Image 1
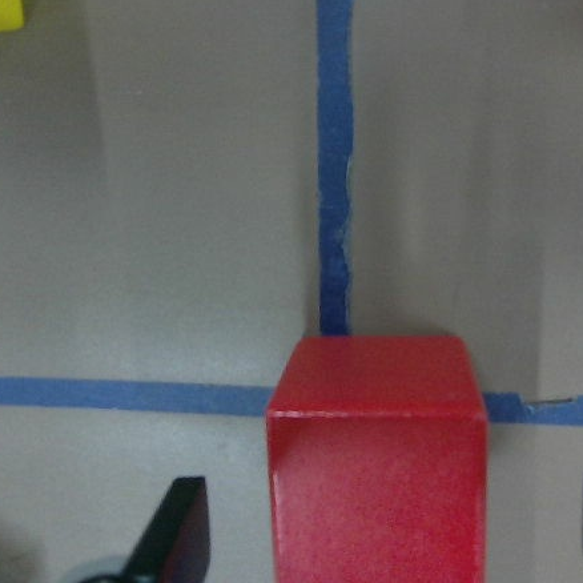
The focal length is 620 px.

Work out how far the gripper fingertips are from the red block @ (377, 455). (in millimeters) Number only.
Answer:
29
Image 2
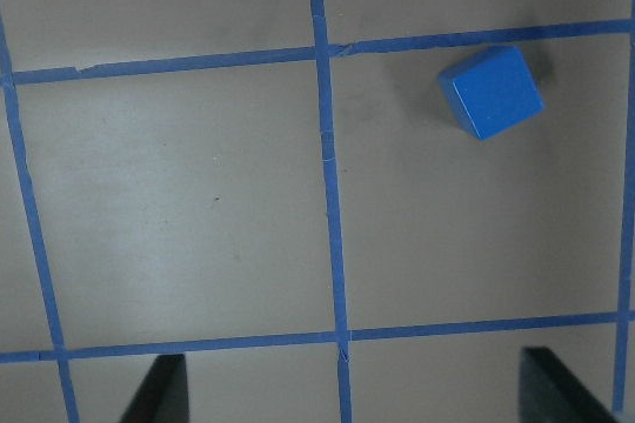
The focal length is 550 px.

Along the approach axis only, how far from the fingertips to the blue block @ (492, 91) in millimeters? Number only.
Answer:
220
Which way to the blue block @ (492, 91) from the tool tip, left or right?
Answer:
right
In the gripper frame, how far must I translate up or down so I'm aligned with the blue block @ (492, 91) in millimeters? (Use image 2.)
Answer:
up: 84
